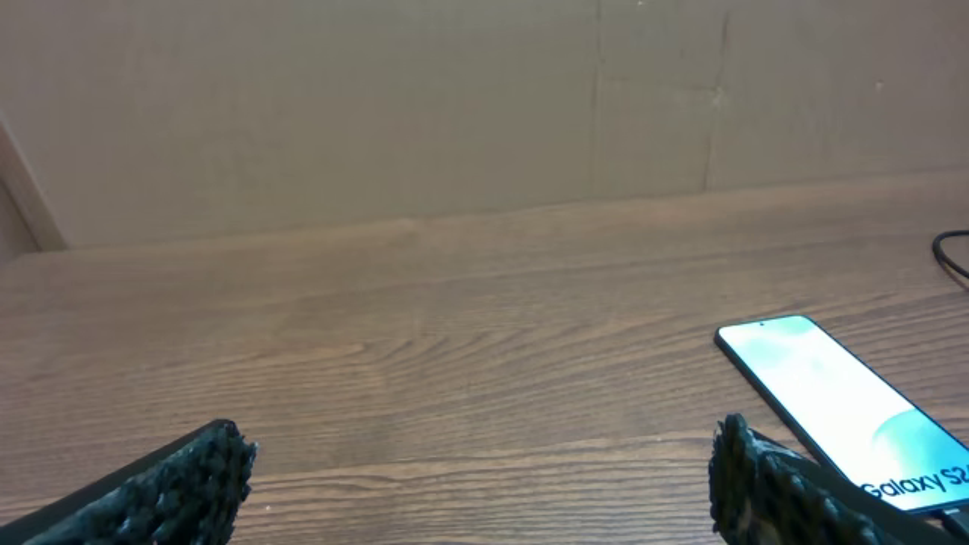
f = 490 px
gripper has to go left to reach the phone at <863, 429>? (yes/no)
no
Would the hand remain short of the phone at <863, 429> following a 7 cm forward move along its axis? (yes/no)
yes
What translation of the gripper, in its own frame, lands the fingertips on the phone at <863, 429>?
22.1 cm to the right, 13.5 cm down and 14.5 cm forward
